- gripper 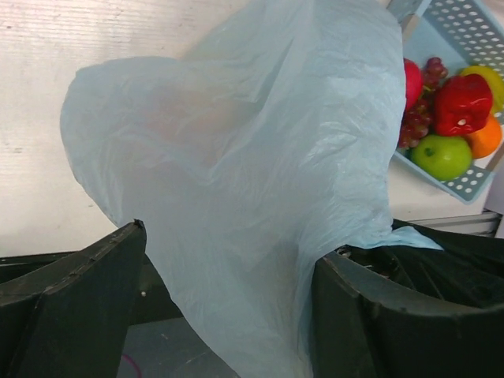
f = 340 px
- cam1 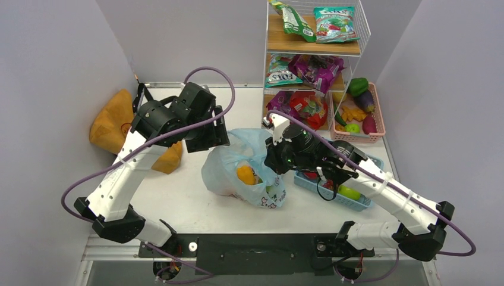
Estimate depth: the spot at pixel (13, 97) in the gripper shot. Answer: Somewhere near 14.2 inches.
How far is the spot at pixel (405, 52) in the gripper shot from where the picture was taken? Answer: Estimated at 20.9 inches.
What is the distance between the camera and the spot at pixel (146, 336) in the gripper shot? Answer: I'd estimate 20.7 inches.
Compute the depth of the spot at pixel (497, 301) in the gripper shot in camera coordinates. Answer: That's 7.0 inches.
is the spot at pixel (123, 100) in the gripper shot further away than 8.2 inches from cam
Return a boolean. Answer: True
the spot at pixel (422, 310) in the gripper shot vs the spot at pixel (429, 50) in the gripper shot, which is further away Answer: The spot at pixel (429, 50) in the gripper shot is more distant.
